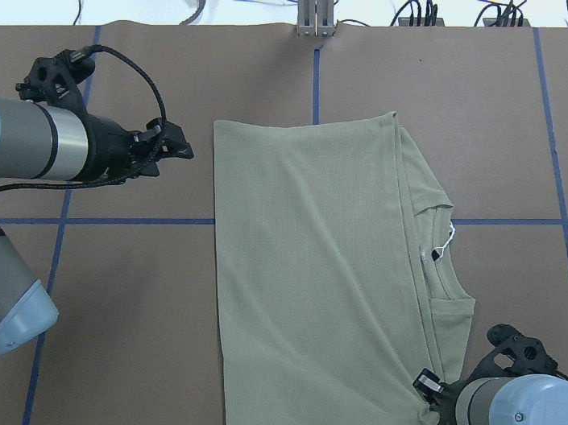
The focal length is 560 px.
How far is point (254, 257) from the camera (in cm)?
86.5
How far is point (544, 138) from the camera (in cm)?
96.0
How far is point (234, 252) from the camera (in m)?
0.862
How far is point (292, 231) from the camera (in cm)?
88.4
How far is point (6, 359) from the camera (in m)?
0.819
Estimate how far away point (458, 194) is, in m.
0.920
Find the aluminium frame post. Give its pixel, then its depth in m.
(314, 18), 0.990 m
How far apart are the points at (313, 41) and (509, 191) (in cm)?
44.7
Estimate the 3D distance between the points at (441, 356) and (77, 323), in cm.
53.6
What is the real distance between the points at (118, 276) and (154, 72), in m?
0.379
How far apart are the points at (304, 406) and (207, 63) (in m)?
0.643
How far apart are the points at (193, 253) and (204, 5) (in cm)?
63.0
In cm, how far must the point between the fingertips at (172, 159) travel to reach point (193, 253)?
16.7
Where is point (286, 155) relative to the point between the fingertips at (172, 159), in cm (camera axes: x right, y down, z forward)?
14.4, -3.9, 14.3
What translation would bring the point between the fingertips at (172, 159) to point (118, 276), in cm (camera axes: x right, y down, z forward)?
-10.8, 15.7, 9.3
